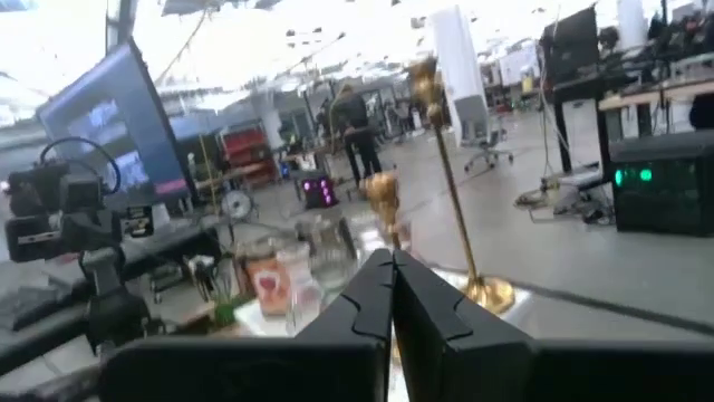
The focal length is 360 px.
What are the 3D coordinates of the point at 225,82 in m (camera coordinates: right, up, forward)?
(-1.836, 1.671, 5.029)

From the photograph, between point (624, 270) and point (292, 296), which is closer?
point (292, 296)

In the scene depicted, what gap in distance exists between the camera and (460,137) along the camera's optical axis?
624.2 centimetres

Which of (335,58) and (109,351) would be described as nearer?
(109,351)

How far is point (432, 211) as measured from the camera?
4341mm

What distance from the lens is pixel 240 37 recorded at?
4966 mm

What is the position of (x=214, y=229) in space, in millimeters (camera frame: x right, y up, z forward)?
(-470, -90, 1190)

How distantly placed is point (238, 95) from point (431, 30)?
3.223 meters

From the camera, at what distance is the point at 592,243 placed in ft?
8.090

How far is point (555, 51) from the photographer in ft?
10.214

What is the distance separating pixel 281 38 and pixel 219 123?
1517mm

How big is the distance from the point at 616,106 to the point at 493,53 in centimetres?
326.8

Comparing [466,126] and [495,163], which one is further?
[466,126]

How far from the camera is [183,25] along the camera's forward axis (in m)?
4.255

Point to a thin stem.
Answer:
[453,183]

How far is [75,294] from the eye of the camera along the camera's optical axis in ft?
3.345

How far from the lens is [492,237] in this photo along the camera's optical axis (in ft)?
10.079

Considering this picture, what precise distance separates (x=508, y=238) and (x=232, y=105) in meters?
4.041
